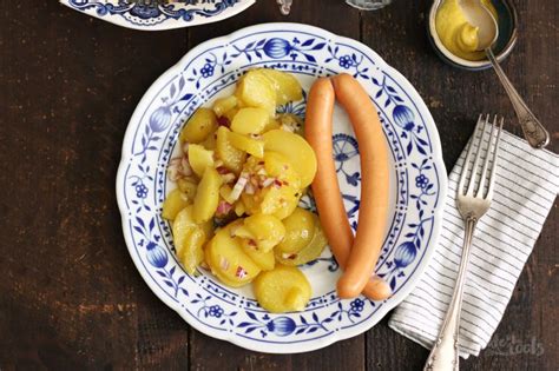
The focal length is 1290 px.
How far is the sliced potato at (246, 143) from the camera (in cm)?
95.0
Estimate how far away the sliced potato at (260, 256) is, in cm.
96.3
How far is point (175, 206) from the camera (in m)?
0.987
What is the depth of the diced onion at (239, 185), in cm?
95.3
